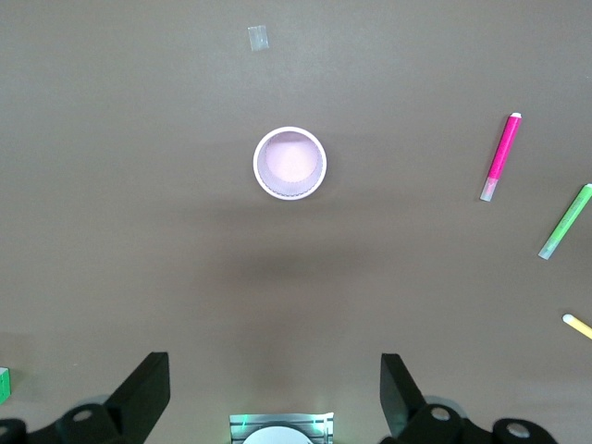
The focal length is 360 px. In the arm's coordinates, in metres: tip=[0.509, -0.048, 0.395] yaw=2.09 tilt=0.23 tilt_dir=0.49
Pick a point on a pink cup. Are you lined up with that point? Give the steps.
Pink cup: at (290, 163)
Going straight down, the gripper lands at: (292, 198)
Error right in the image ≈ -0.002 m
Error up in the image ≈ 0.035 m
Image right, in the arm's axes = (cos(yaw), sin(yaw)) = (cos(2.09), sin(2.09)) = (-0.496, 0.868)
Image up, in the arm's axes = (-sin(yaw), cos(yaw)) = (-0.868, -0.496)
Move = error right × image right + error up × image up = -0.002 × (-0.496, 0.868) + 0.035 × (-0.868, -0.496) = (-0.029, -0.019) m
New position = tip + move = (0.509, -0.048) + (-0.029, -0.019) = (0.480, -0.067) m
Length of the move = √((-0.029)² + (-0.019)²) = 0.035 m
Lined up (within 0.02 m)? 0.035 ≥ 0.02, so no
